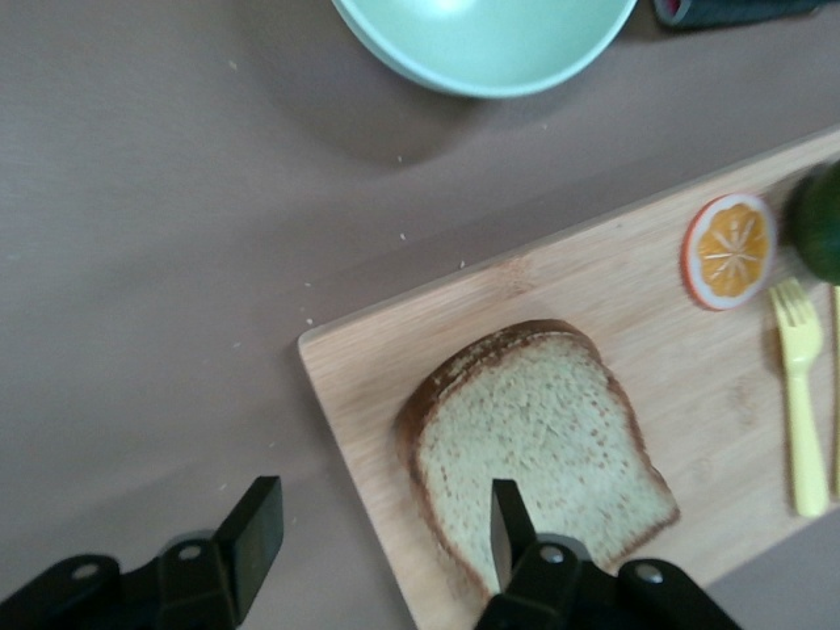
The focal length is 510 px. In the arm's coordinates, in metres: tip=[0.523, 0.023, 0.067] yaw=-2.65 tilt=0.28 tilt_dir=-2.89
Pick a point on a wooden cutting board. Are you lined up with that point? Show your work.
Wooden cutting board: at (381, 381)
Where the gripper would land: (358, 428)
Error right in the picture ≈ 0.010 m
Error up in the picture ≈ 0.021 m
Picture right, in the arm's axes = (cos(yaw), sin(yaw)) = (cos(-2.65), sin(-2.65)) = (-0.882, -0.472)
Picture up, in the arm's axes = (-sin(yaw), cos(yaw)) = (0.472, -0.882)
Move = error right * picture right + error up * picture up = 0.010 * (-0.882, -0.472) + 0.021 * (0.472, -0.882) = (0.001, -0.023) m
Goal = tip + move = (0.523, 0.023) + (0.001, -0.023) = (0.524, 0.000) m
Length of the move = sqrt(0.001^2 + (-0.023)^2) = 0.023 m
Lined up (within 0.02 m)? 0.023 >= 0.02, so no
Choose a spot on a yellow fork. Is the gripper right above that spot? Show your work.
Yellow fork: at (801, 393)
Where the gripper would land: (358, 428)
Error right in the picture ≈ 0.254 m
Error up in the picture ≈ -0.009 m (measured in the arm's xy plane; from this camera angle, the point appears above the landing spot)
Picture right, in the arm's axes = (cos(yaw), sin(yaw)) = (cos(-2.65), sin(-2.65)) = (-0.882, -0.472)
Picture up, in the arm's axes = (-sin(yaw), cos(yaw)) = (0.472, -0.882)
Move = error right * picture right + error up * picture up = 0.254 * (-0.882, -0.472) + (-0.009) * (0.472, -0.882) = (-0.228, -0.112) m
Goal = tip + move = (0.523, 0.023) + (-0.228, -0.112) = (0.295, -0.089) m
Length of the move = sqrt((-0.228)^2 + (-0.112)^2) = 0.254 m
Lined up (within 0.02 m)? 0.254 >= 0.02, so no
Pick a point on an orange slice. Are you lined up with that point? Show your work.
Orange slice: at (731, 251)
Where the gripper would land: (358, 428)
Error right in the picture ≈ 0.189 m
Error up in the picture ≈ 0.073 m
Picture right, in the arm's axes = (cos(yaw), sin(yaw)) = (cos(-2.65), sin(-2.65)) = (-0.882, -0.472)
Picture up, in the arm's axes = (-sin(yaw), cos(yaw)) = (0.472, -0.882)
Move = error right * picture right + error up * picture up = 0.189 * (-0.882, -0.472) + 0.073 * (0.472, -0.882) = (-0.132, -0.154) m
Goal = tip + move = (0.523, 0.023) + (-0.132, -0.154) = (0.391, -0.131) m
Length of the move = sqrt((-0.132)^2 + (-0.154)^2) = 0.203 m
Lined up (within 0.02 m)? 0.203 >= 0.02, so no
